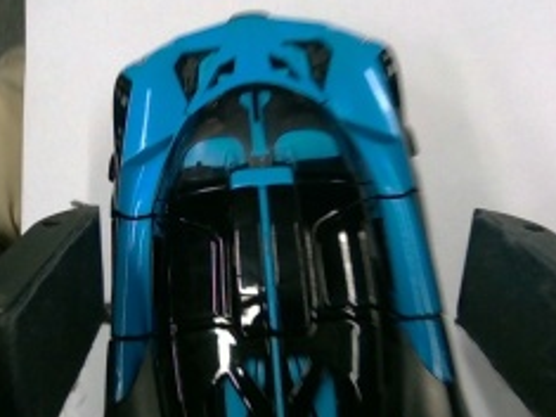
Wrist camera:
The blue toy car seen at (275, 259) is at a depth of three inches.
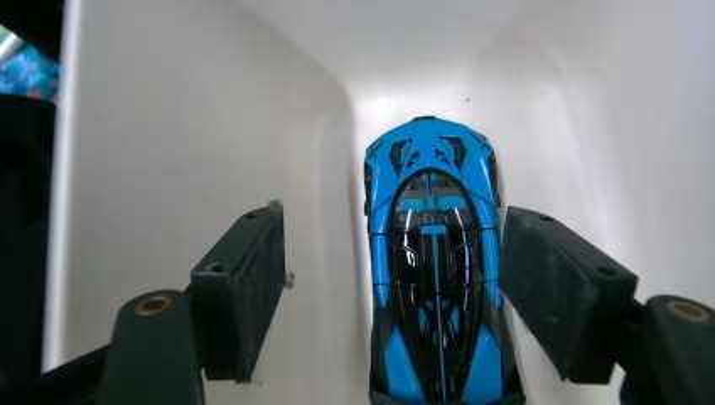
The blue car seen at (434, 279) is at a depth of seven inches.
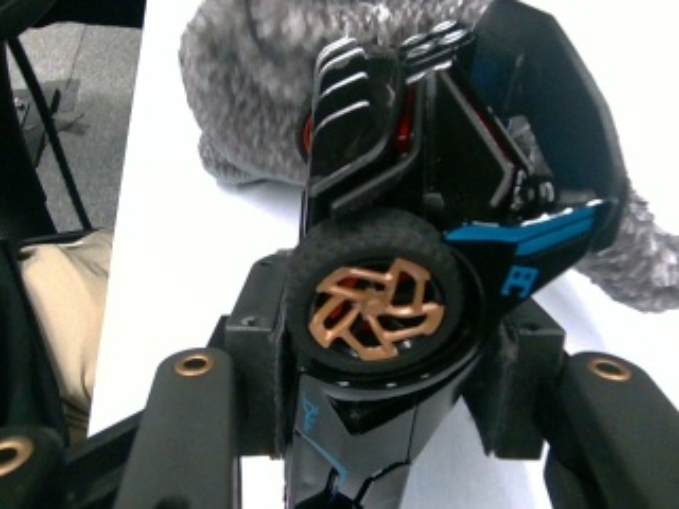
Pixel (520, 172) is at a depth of three inches.
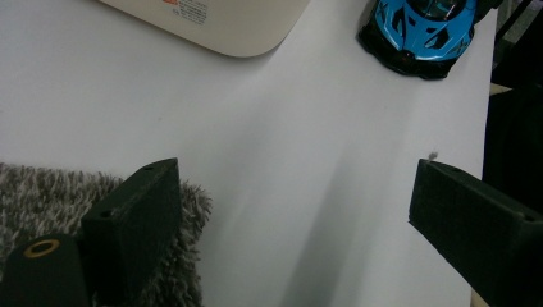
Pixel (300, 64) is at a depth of seven inches.
